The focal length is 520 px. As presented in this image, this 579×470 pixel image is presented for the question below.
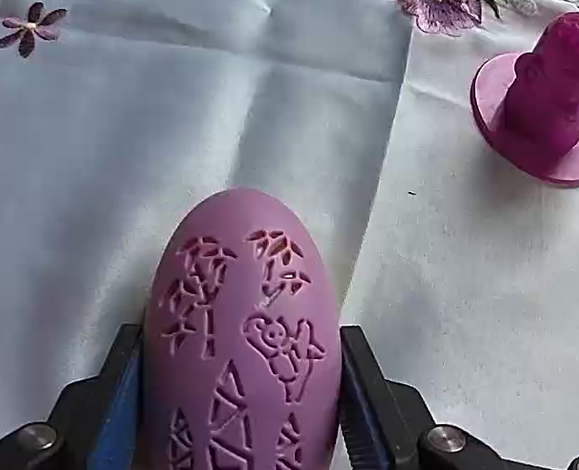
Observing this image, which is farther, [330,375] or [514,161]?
[514,161]

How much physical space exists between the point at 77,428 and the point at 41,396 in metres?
0.039

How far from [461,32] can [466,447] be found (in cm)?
15.2

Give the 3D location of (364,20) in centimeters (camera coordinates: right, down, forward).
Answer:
(2.9, -7.7, 17.4)

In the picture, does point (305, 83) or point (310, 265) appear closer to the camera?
point (310, 265)

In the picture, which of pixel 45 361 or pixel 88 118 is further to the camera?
pixel 88 118

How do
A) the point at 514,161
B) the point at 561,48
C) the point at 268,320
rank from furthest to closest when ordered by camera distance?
the point at 514,161 > the point at 561,48 > the point at 268,320

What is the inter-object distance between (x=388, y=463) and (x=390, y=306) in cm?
5.6

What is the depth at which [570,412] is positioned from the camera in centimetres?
12.0

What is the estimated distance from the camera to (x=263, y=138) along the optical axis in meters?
0.150

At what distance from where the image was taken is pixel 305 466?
0.320 ft

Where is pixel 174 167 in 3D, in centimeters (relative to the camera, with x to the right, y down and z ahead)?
(-3.3, -1.9, 14.3)

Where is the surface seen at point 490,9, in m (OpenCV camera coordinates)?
(0.084, -0.090, 0.184)

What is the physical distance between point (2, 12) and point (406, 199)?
6.60 inches

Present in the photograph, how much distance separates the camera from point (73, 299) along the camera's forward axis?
124 mm

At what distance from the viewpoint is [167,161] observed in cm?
14.3

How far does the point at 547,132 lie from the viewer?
150 mm

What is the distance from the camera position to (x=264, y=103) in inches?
6.12

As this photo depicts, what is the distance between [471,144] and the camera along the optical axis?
6.10 inches

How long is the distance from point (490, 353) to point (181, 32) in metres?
0.142

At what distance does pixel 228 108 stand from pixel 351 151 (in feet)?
0.130

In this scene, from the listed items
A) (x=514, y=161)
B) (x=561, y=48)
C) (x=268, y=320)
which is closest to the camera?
(x=268, y=320)

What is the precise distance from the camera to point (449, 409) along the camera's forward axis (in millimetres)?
120
